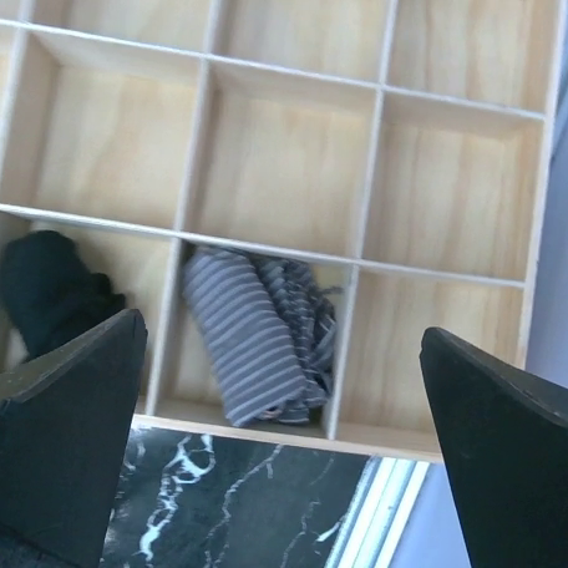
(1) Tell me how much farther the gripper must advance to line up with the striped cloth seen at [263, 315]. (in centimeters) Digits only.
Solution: 8.7
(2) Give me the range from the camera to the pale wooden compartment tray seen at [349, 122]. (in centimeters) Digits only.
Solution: 34.3
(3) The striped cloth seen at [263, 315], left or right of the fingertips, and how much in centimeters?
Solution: left 1.0
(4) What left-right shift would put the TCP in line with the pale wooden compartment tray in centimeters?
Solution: right 4.9
